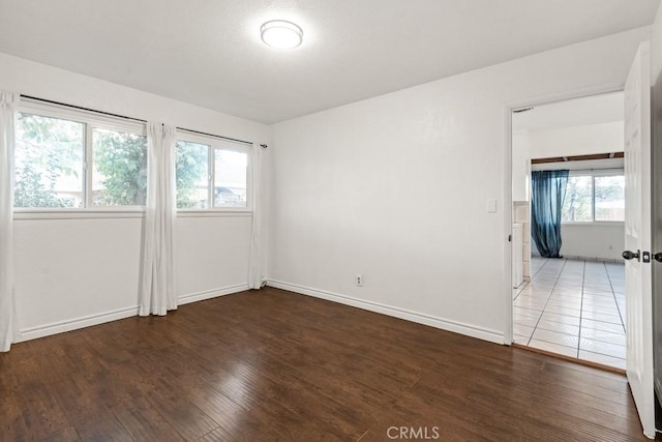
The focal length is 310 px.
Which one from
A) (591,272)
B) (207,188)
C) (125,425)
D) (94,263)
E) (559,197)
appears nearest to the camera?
(125,425)

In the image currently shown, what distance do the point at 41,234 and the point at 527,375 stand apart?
431cm

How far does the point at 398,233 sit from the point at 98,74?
11.4ft

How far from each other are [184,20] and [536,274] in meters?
6.68

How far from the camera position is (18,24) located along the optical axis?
2.29m

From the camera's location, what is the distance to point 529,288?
4.85 meters

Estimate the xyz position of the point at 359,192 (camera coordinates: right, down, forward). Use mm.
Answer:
(354, -361, 3896)

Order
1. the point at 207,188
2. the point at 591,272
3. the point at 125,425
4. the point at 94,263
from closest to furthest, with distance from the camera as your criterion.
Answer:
the point at 125,425
the point at 94,263
the point at 207,188
the point at 591,272

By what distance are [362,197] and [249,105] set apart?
1874 mm

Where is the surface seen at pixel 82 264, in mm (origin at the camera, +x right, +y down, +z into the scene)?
(-2530, 442, 3182)

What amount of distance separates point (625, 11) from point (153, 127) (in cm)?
428

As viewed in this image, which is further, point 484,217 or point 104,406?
point 484,217

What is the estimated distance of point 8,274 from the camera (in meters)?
2.68

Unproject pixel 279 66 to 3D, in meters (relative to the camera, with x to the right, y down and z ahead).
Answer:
(-0.48, -1.45, 2.94)

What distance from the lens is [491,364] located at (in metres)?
2.43

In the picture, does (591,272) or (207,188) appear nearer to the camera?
(207,188)

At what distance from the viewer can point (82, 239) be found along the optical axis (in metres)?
3.18

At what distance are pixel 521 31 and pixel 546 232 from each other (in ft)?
24.4

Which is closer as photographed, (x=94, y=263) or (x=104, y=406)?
(x=104, y=406)

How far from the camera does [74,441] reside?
161cm

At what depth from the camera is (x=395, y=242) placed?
11.7ft

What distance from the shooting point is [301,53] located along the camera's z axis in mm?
2686

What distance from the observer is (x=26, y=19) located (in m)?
2.23
